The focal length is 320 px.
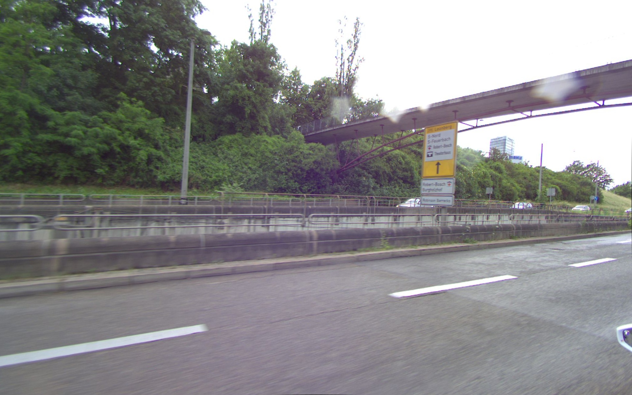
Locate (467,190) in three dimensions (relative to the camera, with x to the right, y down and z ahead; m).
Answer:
(21.40, -1.32, 46.36)

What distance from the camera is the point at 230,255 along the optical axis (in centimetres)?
722

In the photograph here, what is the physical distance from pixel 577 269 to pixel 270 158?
79.6 feet

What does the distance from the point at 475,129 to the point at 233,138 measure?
2352 centimetres

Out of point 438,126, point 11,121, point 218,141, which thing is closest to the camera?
point 438,126

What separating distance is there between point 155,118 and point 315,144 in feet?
45.7

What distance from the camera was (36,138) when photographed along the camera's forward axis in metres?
20.2

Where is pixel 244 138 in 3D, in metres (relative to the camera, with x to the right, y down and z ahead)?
(-7.06, -5.65, 30.80)

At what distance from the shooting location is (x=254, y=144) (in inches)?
1171

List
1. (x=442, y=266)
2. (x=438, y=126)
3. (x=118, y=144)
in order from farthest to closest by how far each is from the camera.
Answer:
(x=118, y=144) → (x=438, y=126) → (x=442, y=266)

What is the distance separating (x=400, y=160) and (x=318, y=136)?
32.3ft

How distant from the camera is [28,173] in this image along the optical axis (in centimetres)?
2019

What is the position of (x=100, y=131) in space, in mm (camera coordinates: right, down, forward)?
(-15122, -4563, 22542)

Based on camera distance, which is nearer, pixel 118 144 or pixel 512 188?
pixel 118 144

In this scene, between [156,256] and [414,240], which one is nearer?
[156,256]

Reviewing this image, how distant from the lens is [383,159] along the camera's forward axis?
120ft

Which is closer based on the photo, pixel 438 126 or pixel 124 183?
pixel 438 126

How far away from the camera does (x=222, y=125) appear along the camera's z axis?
1272 inches

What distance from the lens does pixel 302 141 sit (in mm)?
30391

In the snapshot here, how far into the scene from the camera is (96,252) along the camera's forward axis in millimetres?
5945

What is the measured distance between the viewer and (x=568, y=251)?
426 inches

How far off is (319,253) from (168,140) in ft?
74.9

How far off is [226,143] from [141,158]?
28.4ft
